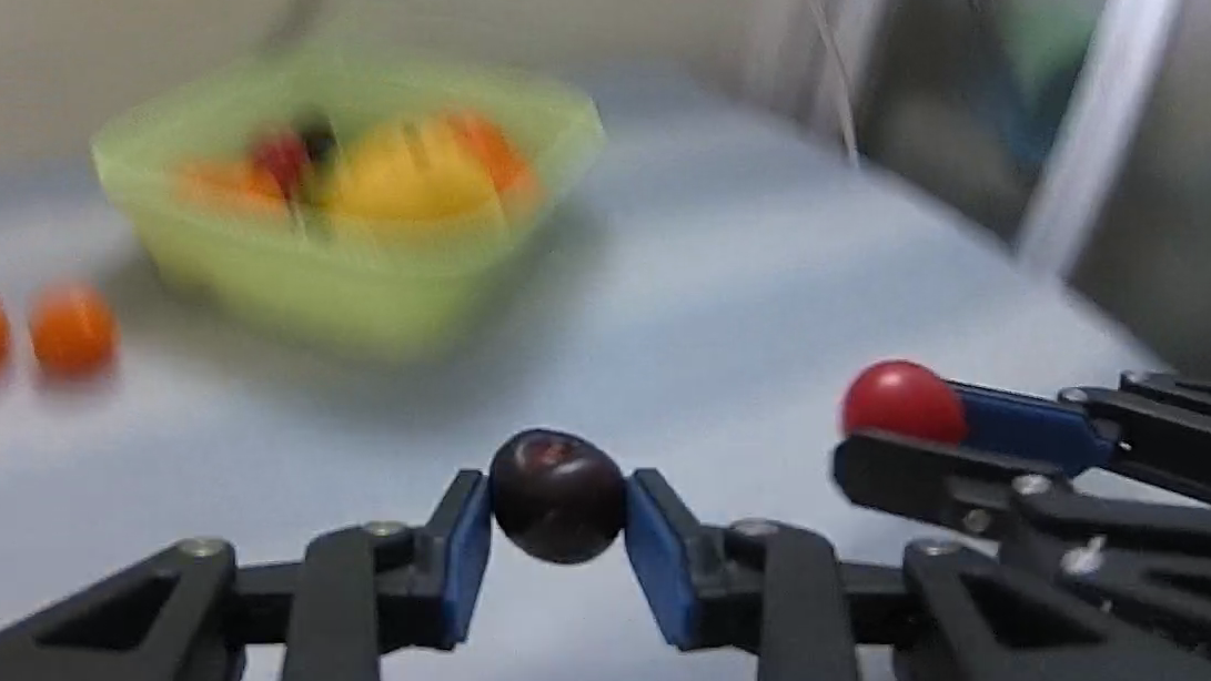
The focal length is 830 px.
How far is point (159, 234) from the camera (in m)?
0.279
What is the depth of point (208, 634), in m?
0.078
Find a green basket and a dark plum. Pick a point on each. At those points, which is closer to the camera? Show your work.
Green basket: at (373, 301), depth: about 26.2 cm
Dark plum: at (557, 497), depth: about 13.9 cm
Depths: 13.9 < 26.2
Answer: dark plum
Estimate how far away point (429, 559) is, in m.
0.104
